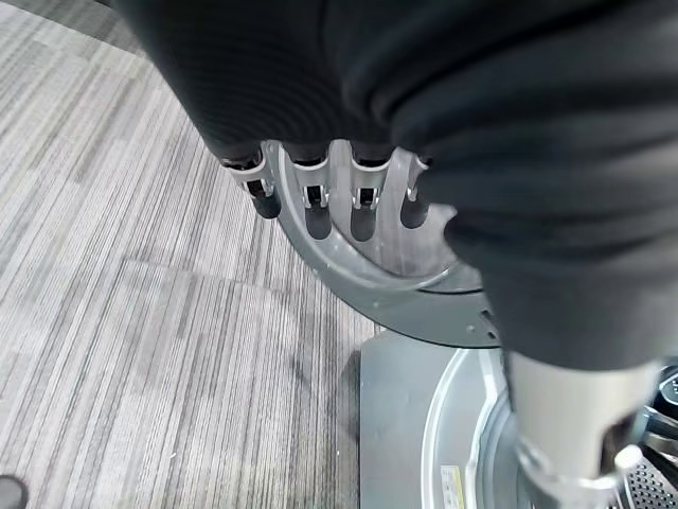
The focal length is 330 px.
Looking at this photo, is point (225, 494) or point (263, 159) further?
point (225, 494)

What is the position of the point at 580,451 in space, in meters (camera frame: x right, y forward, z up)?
(0.046, 0.065, -0.035)

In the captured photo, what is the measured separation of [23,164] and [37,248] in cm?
15.3

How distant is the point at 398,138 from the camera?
6.4 centimetres

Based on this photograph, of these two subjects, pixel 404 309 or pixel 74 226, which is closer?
pixel 404 309

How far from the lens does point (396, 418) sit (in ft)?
1.51

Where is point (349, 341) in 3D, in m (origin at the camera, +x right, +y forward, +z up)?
(0.006, 0.634, -0.130)

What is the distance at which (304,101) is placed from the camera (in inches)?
2.67

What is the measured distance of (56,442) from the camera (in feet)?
1.26

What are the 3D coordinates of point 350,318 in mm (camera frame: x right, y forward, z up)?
(8, 660, -88)

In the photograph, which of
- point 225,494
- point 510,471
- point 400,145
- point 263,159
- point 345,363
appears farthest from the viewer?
point 345,363

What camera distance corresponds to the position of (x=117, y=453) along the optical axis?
40.7 cm

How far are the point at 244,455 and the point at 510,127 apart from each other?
0.53 m

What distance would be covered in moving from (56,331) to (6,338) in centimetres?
4.8

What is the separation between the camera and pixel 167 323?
0.49 meters

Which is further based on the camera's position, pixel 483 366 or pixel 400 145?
pixel 483 366

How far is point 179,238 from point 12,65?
42.5cm

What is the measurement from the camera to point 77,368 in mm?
423

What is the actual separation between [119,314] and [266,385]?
235mm

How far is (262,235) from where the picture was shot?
2.151 ft

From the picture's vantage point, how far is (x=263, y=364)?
21.04 inches

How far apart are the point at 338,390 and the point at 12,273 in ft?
1.62

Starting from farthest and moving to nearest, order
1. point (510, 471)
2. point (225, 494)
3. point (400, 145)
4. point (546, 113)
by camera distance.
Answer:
point (225, 494) → point (510, 471) → point (400, 145) → point (546, 113)
